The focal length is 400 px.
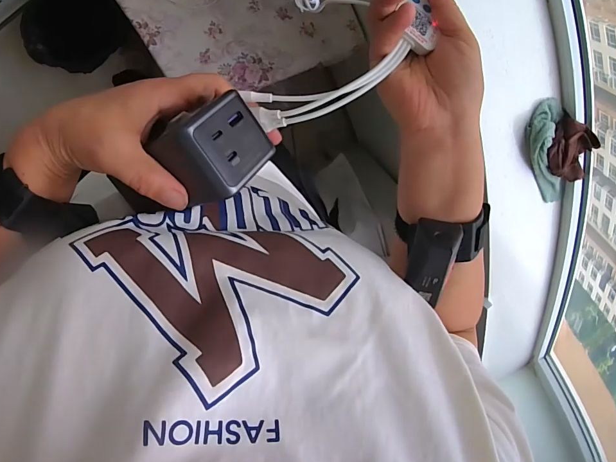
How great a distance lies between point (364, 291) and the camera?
230mm

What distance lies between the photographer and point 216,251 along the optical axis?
0.711 ft

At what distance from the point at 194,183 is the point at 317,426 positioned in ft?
0.51

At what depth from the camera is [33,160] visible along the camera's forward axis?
8.33 inches

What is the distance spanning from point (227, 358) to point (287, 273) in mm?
64

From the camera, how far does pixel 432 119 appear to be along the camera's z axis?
0.25m

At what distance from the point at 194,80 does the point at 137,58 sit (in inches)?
35.40

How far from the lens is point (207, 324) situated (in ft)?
0.61

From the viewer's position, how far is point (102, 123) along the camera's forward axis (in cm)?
20.6

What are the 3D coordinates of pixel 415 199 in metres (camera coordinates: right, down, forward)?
(0.080, -0.022, 0.280)

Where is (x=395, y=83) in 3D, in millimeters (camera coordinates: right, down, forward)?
(64, -96, 250)

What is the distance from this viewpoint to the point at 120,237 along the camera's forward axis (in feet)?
0.68

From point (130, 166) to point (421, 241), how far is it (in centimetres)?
19.2

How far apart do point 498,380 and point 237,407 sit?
0.85 metres

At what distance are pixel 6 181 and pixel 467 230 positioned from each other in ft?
1.10

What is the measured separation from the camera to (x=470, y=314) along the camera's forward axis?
0.33 metres

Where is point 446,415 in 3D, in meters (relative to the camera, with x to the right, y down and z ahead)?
(0.084, 0.097, 0.192)

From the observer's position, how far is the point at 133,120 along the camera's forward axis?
21.3 centimetres

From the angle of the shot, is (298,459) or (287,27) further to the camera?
(287,27)
